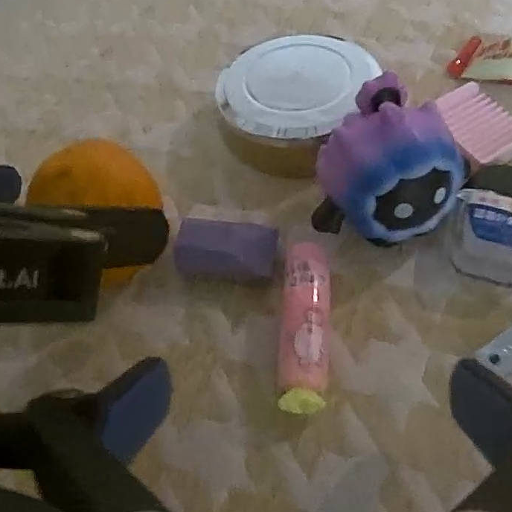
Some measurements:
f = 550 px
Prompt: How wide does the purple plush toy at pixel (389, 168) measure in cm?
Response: 5.0 cm.

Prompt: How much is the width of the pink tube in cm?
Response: 1.5 cm.

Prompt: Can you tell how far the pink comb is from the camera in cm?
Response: 23.3 cm.

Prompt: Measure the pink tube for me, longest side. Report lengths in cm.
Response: 6.1 cm.

